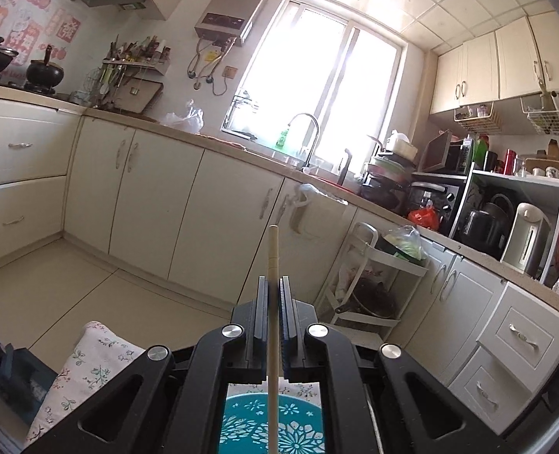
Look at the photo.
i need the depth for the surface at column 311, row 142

152.6cm

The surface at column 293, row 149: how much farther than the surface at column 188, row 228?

52.9cm

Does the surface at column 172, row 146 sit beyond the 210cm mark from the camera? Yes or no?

no

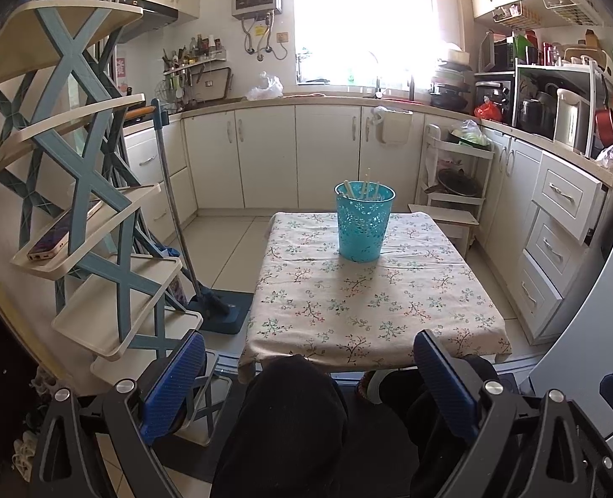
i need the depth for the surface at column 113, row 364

43.3cm

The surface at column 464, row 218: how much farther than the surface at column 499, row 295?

16.5cm

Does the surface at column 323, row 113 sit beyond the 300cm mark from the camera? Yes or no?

no

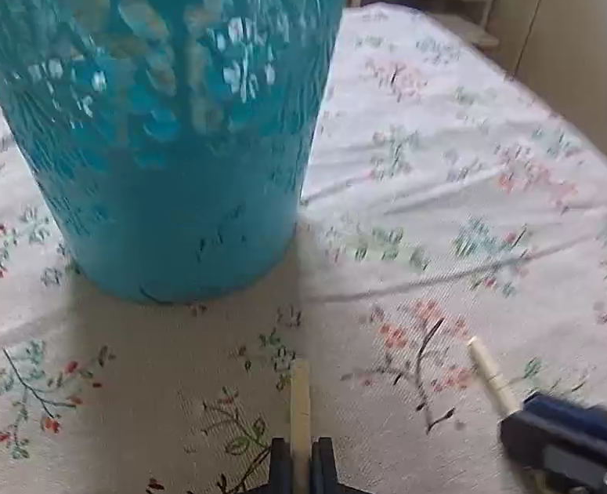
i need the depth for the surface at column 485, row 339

18.0cm

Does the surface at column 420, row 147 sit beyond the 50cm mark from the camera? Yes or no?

no

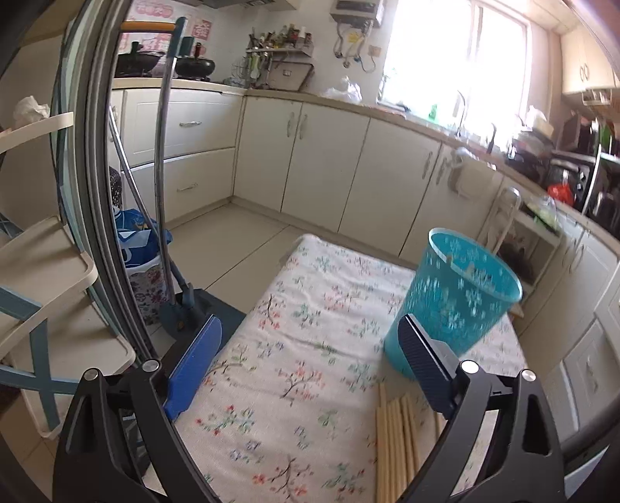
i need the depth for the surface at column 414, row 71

121.9cm

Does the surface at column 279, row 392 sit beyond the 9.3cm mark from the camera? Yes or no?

yes

